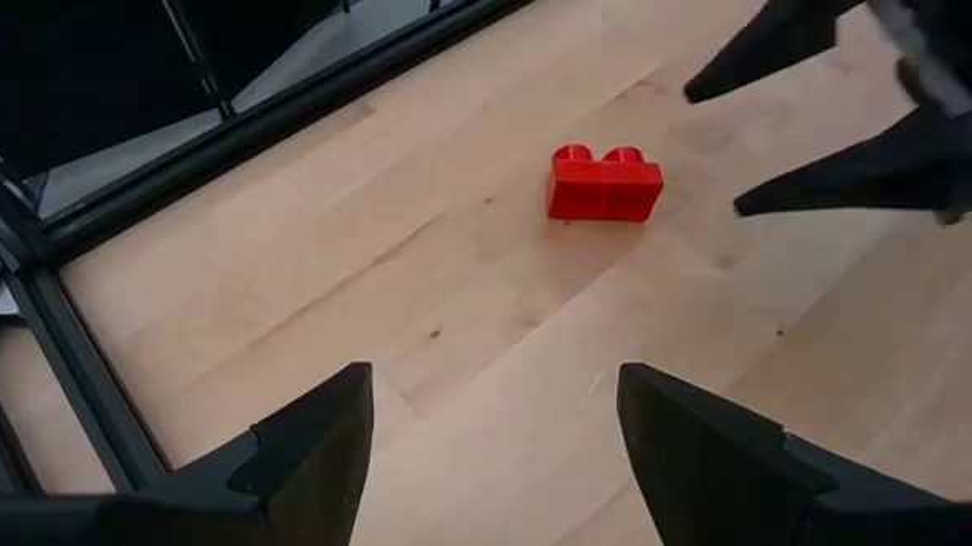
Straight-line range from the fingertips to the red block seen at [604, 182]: 9.4 in.
